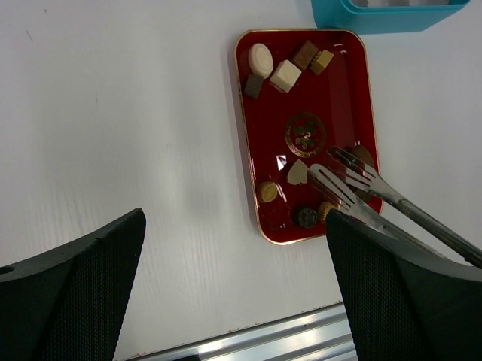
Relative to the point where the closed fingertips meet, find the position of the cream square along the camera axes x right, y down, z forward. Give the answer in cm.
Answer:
(5.4, -13.8, 18.3)
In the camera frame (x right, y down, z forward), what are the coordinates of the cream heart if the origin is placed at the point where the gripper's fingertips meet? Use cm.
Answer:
(6.9, -3.0, 19.3)
